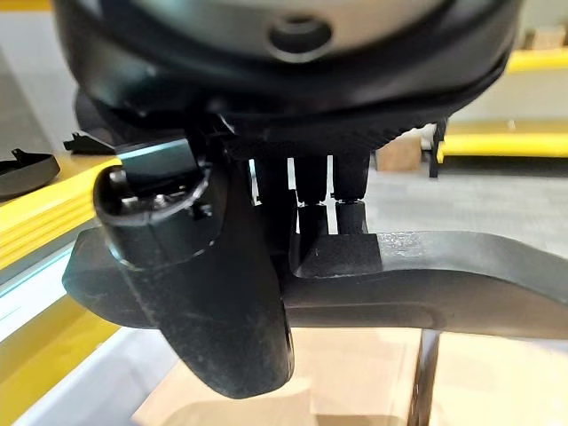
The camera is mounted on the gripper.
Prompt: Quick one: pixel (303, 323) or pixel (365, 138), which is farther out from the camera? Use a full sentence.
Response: Of pixel (365, 138) and pixel (303, 323), the one with the larger depth is pixel (303, 323).

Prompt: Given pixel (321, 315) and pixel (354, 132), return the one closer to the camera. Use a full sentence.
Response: The nearer to the camera, of pixel (321, 315) and pixel (354, 132), is pixel (354, 132).

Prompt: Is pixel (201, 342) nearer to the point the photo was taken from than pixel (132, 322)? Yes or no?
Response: yes

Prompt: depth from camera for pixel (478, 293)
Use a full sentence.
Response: In this image, the depth of pixel (478, 293) is roughly 0.084 meters.

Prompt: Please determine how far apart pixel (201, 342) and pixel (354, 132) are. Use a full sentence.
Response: Pixel (201, 342) and pixel (354, 132) are 0.069 meters apart.

